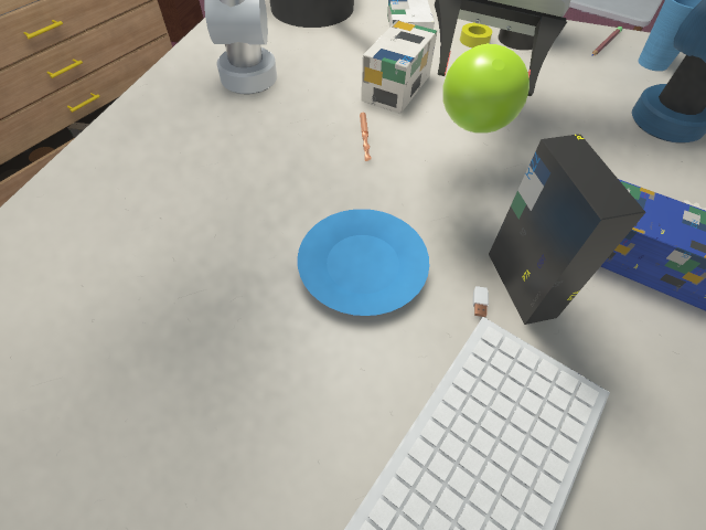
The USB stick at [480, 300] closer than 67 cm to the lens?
Yep
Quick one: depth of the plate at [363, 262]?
48.6 cm
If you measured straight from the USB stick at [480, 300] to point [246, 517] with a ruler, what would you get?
29.6 cm
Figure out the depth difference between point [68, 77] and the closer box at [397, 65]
87.2 cm
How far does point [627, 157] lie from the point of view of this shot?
60.6 cm
